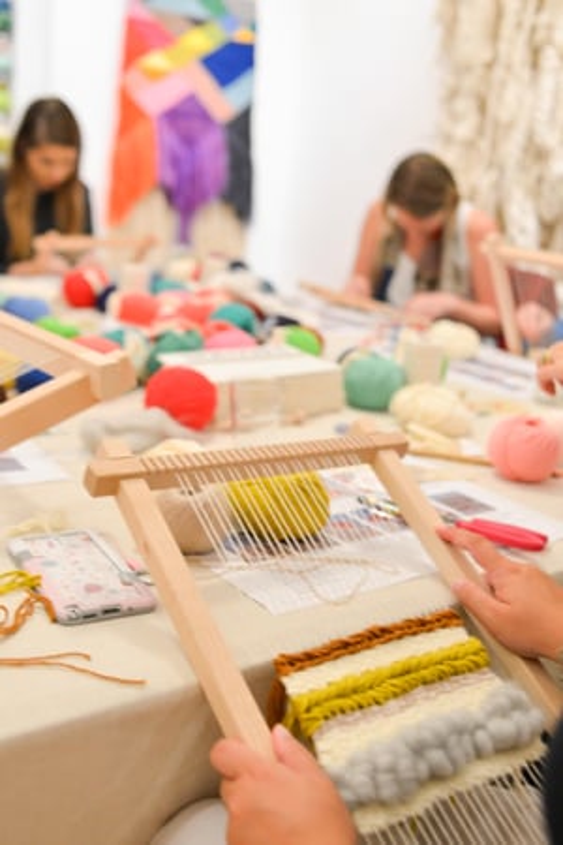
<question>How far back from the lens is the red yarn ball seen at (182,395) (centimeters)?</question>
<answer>180.0 cm.</answer>
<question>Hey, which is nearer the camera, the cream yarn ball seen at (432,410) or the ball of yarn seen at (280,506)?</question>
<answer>The ball of yarn.</answer>
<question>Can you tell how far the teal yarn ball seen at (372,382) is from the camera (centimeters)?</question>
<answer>199.7 cm.</answer>
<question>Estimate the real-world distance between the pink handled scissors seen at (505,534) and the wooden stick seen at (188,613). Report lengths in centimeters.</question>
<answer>40.8 cm.</answer>
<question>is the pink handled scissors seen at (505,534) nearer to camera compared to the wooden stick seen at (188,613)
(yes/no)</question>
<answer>No.</answer>
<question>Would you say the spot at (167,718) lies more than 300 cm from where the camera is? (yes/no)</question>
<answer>No.</answer>
